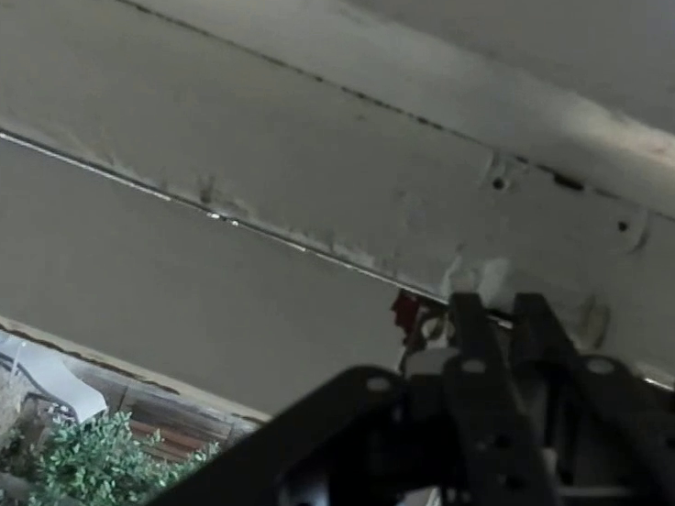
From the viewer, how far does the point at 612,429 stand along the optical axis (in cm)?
10.0

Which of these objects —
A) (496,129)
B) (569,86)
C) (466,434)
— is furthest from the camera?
(496,129)

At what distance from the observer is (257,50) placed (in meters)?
0.176

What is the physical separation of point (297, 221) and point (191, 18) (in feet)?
0.189

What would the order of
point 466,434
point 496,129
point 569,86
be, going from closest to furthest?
point 466,434 < point 569,86 < point 496,129

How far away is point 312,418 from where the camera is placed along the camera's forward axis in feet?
0.359

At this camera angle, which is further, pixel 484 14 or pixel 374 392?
pixel 484 14

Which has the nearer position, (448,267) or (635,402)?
(635,402)

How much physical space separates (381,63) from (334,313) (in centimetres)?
6.7

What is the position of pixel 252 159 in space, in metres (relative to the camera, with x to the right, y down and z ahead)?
(-0.022, -0.025, 0.180)

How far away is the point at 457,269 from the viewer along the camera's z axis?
18.0 centimetres

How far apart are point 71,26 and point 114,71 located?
16mm

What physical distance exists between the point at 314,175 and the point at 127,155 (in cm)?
5.0

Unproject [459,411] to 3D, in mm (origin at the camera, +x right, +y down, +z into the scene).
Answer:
(19, 25, 104)

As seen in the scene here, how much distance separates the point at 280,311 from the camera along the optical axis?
183 millimetres

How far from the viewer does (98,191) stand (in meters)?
0.185

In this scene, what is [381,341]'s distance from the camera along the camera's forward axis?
18.2 cm

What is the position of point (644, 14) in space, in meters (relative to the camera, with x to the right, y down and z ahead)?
(0.064, -0.050, 0.137)

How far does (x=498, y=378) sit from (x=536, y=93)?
0.203 feet

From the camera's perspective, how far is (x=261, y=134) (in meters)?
0.179

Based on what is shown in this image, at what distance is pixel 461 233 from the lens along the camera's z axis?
17.9 centimetres

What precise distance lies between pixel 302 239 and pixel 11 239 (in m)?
0.079

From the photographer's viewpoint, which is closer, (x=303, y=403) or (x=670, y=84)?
(x=303, y=403)
